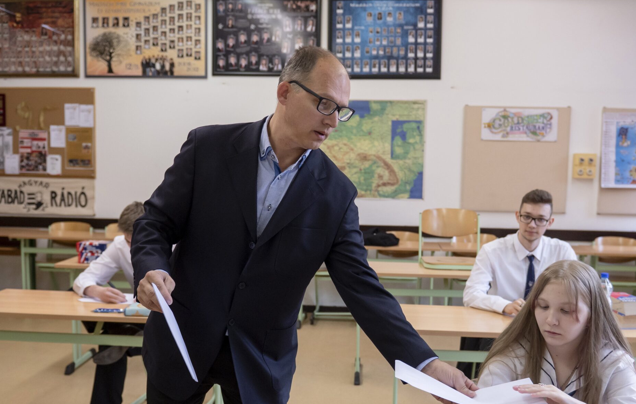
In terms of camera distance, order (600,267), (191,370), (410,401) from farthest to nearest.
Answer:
(600,267) → (410,401) → (191,370)

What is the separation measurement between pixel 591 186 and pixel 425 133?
169 cm

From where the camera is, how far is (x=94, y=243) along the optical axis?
10.6ft

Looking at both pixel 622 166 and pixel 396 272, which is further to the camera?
pixel 622 166

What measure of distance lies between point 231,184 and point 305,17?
14.0ft

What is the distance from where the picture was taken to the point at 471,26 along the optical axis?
17.0ft

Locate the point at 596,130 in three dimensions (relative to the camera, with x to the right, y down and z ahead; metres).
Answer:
(2.69, -0.69, 5.10)

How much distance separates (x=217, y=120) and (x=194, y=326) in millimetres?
4290

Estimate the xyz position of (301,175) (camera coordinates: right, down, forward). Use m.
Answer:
(-0.04, -0.07, 1.43)

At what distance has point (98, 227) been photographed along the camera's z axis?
5.68m

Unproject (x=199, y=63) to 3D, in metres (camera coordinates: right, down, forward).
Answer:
(-1.17, -1.37, 5.49)

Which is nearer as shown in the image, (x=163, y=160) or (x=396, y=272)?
(x=396, y=272)

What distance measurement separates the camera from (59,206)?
5.70m

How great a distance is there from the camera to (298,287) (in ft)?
4.70

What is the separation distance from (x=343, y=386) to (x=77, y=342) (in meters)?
1.69

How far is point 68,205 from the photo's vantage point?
5.69m

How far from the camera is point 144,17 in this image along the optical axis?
5517 millimetres

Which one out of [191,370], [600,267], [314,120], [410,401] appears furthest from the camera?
[600,267]

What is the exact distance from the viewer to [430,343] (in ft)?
13.4

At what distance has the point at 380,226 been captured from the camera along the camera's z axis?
5.37 meters

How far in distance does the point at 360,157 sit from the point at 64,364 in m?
3.10

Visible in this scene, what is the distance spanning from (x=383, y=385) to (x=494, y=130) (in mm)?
2840

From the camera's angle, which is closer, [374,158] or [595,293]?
[595,293]
